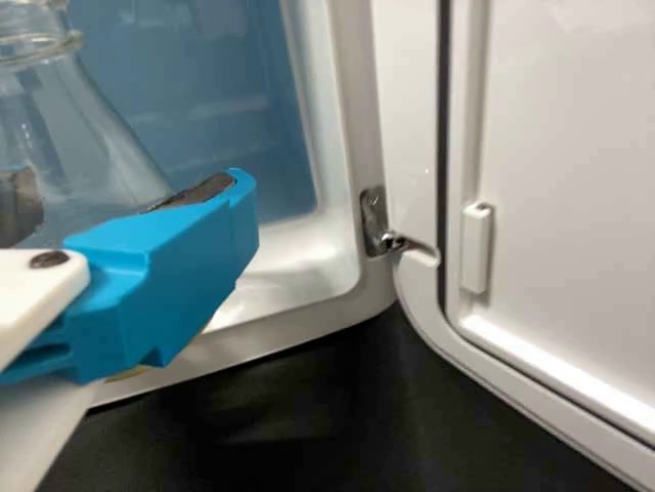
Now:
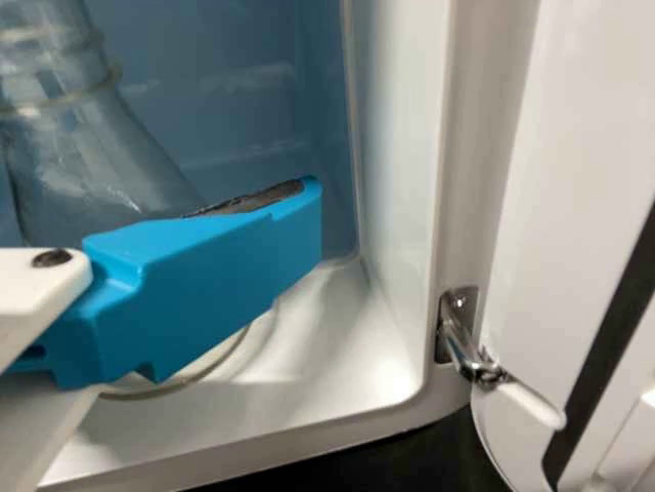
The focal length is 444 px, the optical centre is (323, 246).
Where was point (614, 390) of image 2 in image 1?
[451, 214]
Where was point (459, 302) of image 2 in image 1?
[373, 201]
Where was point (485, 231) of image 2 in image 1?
[376, 139]
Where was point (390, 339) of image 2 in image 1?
[340, 255]
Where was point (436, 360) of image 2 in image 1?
[368, 253]
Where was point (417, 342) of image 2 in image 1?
[353, 242]
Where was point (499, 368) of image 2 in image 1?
[401, 236]
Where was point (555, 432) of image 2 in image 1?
[436, 268]
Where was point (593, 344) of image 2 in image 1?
[435, 188]
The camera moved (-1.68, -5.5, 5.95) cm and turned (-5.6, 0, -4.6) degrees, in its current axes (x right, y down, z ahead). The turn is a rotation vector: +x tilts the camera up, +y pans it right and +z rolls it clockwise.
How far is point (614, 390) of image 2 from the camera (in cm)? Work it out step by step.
Match in image 1: (451, 214)
Lens distortion: small
Without the rotation = (451, 214) rotated by (5.6, 0, 4.6) degrees = (456, 181)
Shift in y = 181 - 390 = -209 px
Pixels from centre = 181 - 246 = -65 px
Depth = (focal length · move down - pixels from centre · move ahead) / shift = (444 · (-5.5) - (-65) · 5.95) / (-209) = (-2442 - (-386.75)) / (-209) = -2055.25 / (-209) = 9.8 cm
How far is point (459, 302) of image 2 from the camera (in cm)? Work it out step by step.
Match in image 1: (373, 201)
Lens distortion: small
Without the rotation = (373, 201) rotated by (5.6, 0, 4.6) degrees = (379, 161)
Shift in y = 161 - 302 = -141 px
Pixels from centre = 161 - 246 = -85 px
Depth = (focal length · move down - pixels from centre · move ahead) / shift = (444 · (-5.5) - (-85) · 5.95) / (-141) = (-2442 - (-505.75)) / (-141) = -1936.25 / (-141) = 13.7 cm
